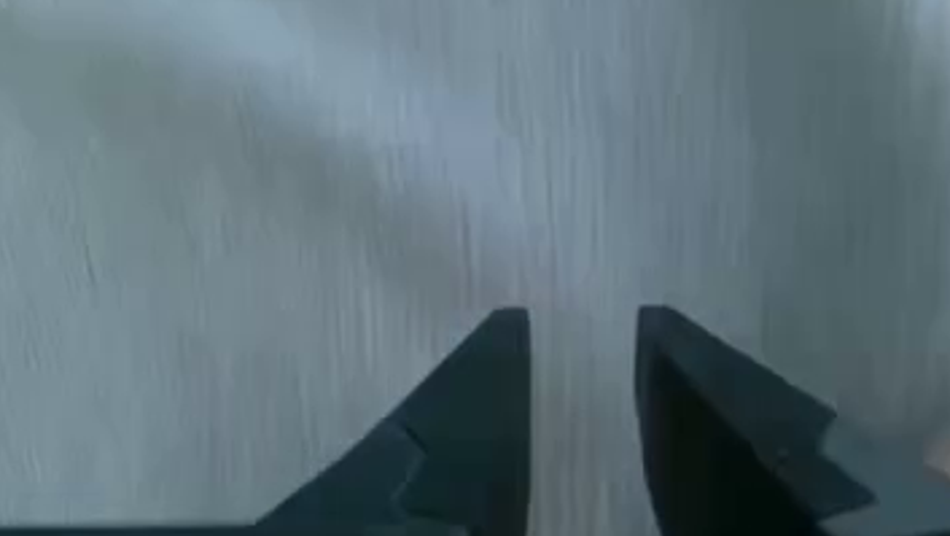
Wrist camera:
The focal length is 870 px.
To center the grey towel located at (458, 14) on the gripper's axis, what sideways and vertical motion is required? In cm, please. Roughly is fine. Answer: left 2 cm, then up 3 cm
How far forward of the tool tip is the grey towel located at (458, 14), along the tool axis? In cm, please. Roughly is fine. Answer: 6 cm
